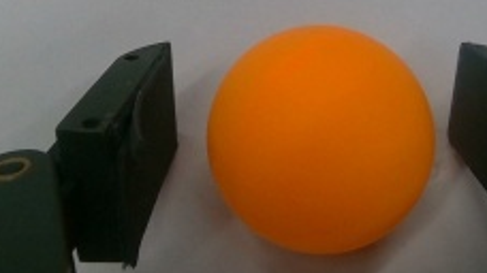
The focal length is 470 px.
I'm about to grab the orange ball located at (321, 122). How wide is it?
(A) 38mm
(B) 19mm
A
